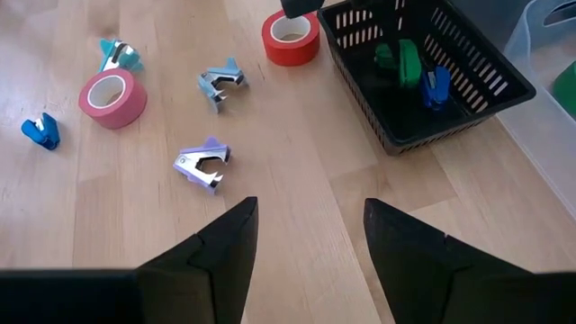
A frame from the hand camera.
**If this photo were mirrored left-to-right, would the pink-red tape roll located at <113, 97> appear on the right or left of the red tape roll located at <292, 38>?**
Right

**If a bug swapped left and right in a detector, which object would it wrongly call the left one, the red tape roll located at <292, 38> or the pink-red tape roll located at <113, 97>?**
The red tape roll

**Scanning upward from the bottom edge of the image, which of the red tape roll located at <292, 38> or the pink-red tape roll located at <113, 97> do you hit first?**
The pink-red tape roll

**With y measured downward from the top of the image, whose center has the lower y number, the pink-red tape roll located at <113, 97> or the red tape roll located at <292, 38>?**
The red tape roll

